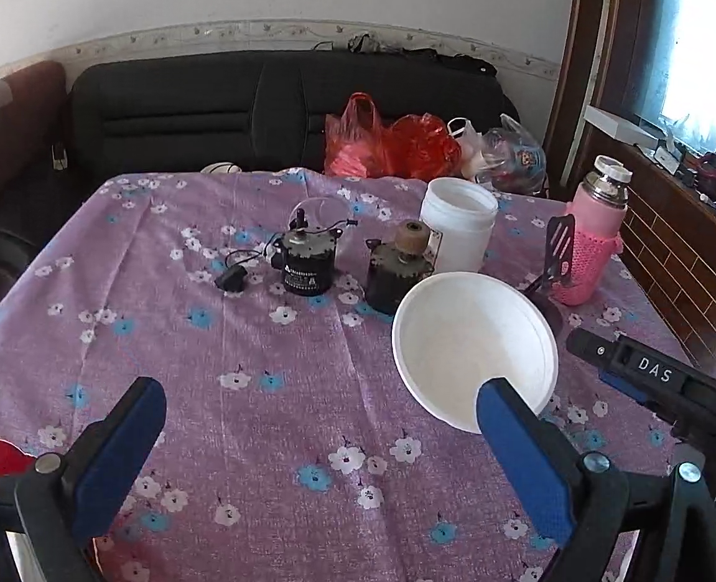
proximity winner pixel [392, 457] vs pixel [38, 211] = pixel [392, 457]
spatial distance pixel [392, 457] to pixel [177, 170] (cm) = 132
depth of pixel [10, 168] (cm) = 93
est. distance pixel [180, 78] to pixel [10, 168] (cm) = 77
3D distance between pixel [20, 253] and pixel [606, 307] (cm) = 148
